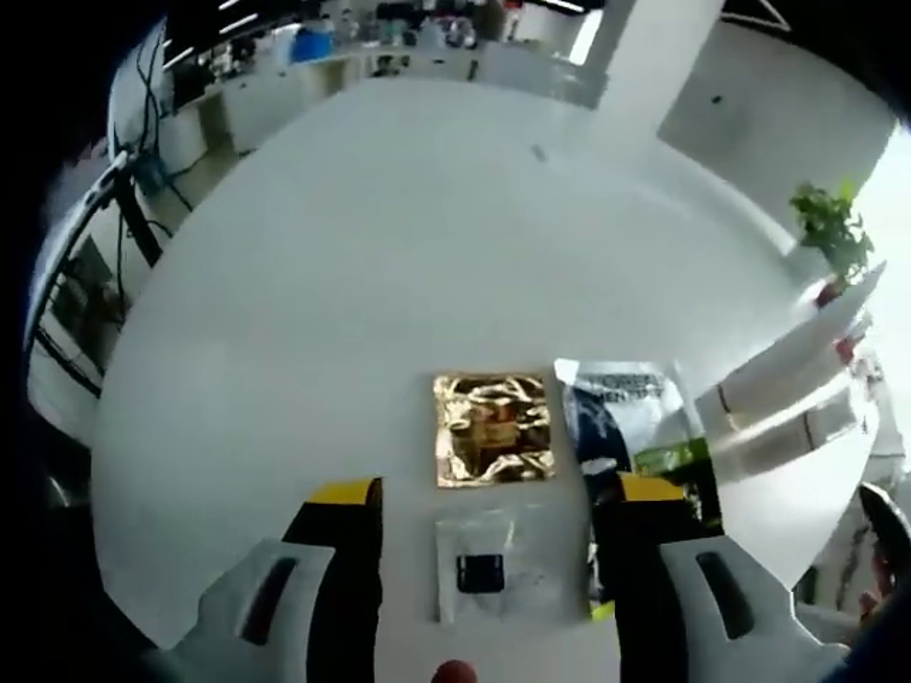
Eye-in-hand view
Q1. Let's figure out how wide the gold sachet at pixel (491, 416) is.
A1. 6.1 cm.

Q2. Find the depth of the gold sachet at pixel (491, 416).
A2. 16.0 cm.

